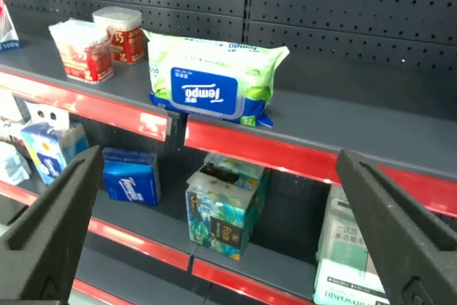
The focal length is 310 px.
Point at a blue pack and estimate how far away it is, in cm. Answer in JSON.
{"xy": [130, 176], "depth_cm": 73.1}
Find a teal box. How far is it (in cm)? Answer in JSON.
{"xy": [222, 204], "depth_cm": 58.7}
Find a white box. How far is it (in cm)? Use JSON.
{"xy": [348, 264], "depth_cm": 62.3}
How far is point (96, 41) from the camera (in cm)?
47.2
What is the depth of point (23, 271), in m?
0.073
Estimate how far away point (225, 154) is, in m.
0.438
